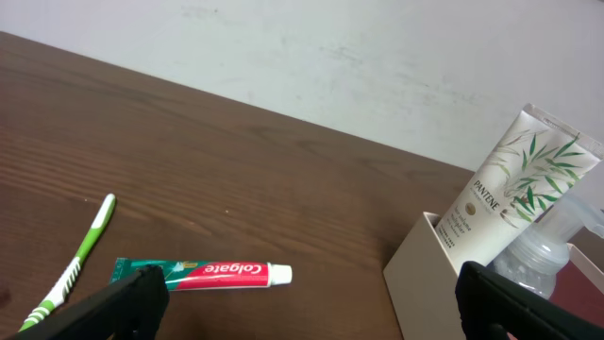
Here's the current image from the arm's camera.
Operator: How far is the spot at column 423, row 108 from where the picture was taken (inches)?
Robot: 23.7in
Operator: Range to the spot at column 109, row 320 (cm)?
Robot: 7.0cm
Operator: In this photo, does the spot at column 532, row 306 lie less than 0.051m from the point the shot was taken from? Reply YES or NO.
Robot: NO
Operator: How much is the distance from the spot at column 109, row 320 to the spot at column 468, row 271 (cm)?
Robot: 9.5cm
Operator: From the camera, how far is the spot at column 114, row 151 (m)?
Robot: 0.373m
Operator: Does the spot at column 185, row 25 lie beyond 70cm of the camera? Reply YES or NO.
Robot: NO
